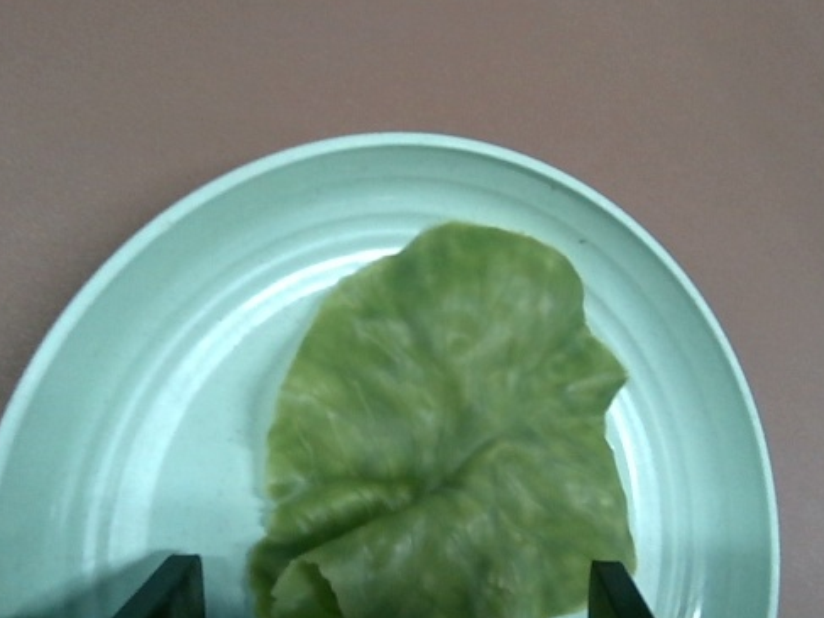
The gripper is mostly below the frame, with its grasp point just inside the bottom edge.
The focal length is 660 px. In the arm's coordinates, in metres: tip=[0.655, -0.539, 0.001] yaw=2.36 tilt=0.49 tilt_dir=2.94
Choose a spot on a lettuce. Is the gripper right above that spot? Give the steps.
Lettuce: at (442, 457)
Spot straight below the gripper: (397, 592)
Gap right in the image: about 0.008 m
Gap up in the image: about 0.033 m
Image right, in the arm's axes = (cos(yaw), sin(yaw)) = (cos(2.36), sin(2.36)) = (-0.710, 0.704)
Image up, in the arm's axes = (-sin(yaw), cos(yaw)) = (-0.704, -0.710)
Move = gap right * image right + gap up * image up = 0.008 * (-0.710, 0.704) + 0.033 * (-0.704, -0.710) = (-0.029, -0.018) m
New position = tip + move = (0.655, -0.539) + (-0.029, -0.018) = (0.626, -0.557) m
Length of the move = sqrt((-0.029)^2 + (-0.018)^2) = 0.034 m
Lined up (within 0.02 m)? 0.034 >= 0.02, so no
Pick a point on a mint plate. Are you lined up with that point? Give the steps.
Mint plate: at (114, 390)
Spot straight below the gripper: (397, 592)
Gap right in the image: about -0.067 m
Gap up in the image: about 0.049 m
Image right, in the arm's axes = (cos(yaw), sin(yaw)) = (cos(2.36), sin(2.36)) = (-0.710, 0.704)
Image up, in the arm's axes = (-sin(yaw), cos(yaw)) = (-0.704, -0.710)
Move = gap right * image right + gap up * image up = -0.067 * (-0.710, 0.704) + 0.049 * (-0.704, -0.710) = (0.013, -0.082) m
New position = tip + move = (0.655, -0.539) + (0.013, -0.082) = (0.668, -0.621) m
Length of the move = sqrt(0.013^2 + (-0.082)^2) = 0.083 m
Lined up (within 0.02 m)? 0.083 >= 0.02, so no
